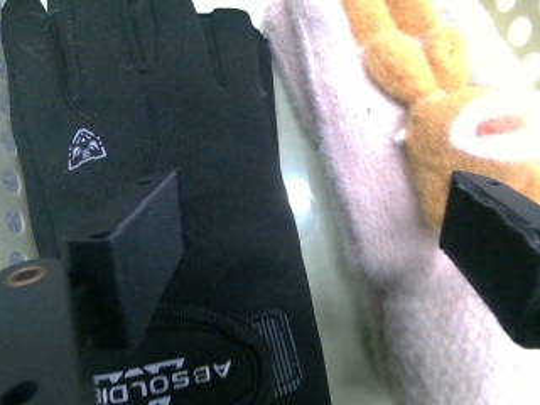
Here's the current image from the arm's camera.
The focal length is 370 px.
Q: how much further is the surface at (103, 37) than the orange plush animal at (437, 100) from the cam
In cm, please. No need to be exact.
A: Roughly 3cm.
